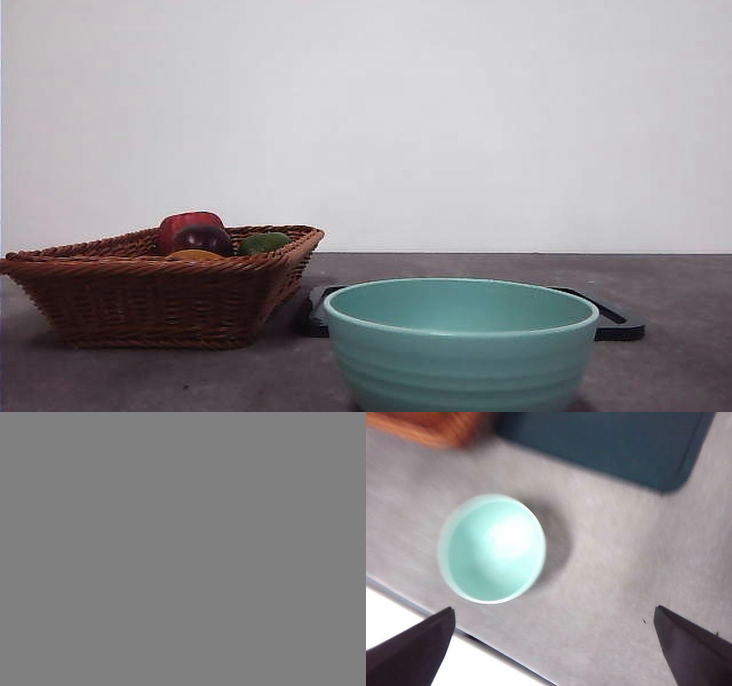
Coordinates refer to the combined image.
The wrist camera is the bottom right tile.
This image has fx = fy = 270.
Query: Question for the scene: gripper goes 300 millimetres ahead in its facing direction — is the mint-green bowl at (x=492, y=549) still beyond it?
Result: No.
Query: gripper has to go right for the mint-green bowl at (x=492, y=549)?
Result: No.
